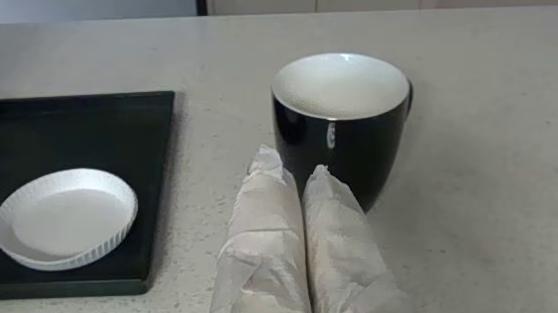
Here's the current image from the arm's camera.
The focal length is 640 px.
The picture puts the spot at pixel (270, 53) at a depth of 633 millimetres.
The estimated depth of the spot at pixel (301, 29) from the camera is 680 millimetres.
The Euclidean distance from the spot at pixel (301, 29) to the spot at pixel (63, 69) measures 242 millimetres.
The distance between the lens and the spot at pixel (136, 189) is 470 millimetres.
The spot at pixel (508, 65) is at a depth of 613 millimetres.
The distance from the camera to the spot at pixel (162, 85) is 595 millimetres.
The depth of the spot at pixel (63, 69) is 619 millimetres.
